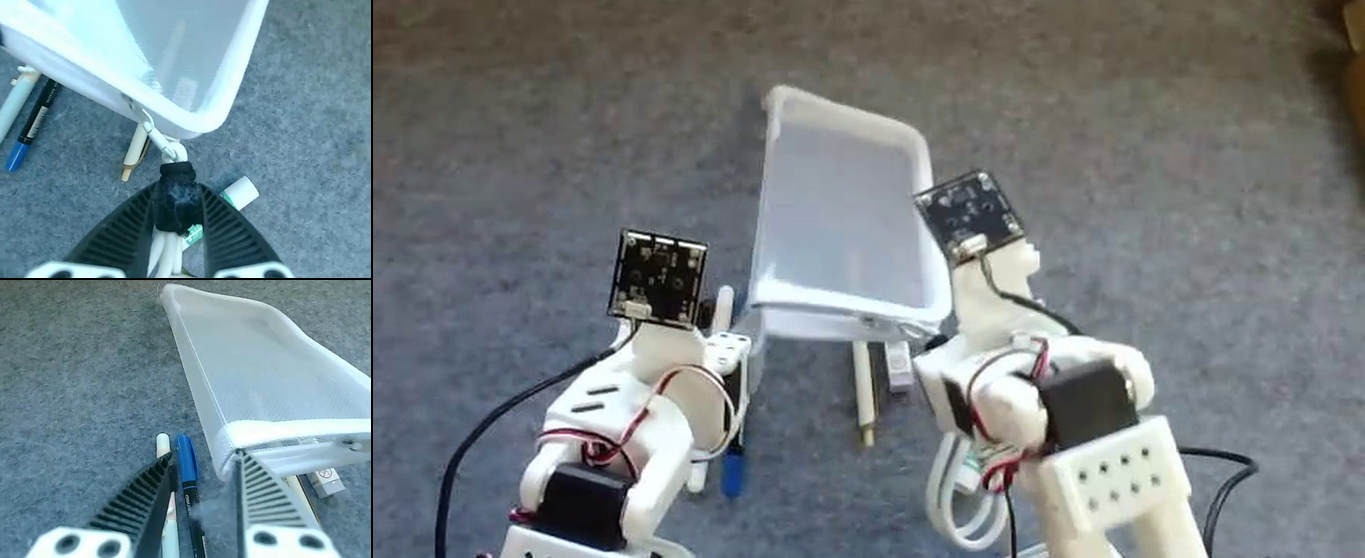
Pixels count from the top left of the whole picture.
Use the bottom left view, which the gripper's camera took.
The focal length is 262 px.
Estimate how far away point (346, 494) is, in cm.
21.9
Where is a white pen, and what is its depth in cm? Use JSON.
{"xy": [163, 448], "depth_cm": 22.2}
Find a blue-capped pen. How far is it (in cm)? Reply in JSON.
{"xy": [187, 465], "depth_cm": 21.4}
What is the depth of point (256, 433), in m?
0.121
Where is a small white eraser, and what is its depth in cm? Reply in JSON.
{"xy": [324, 479], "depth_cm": 20.7}
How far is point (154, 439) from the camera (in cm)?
24.0
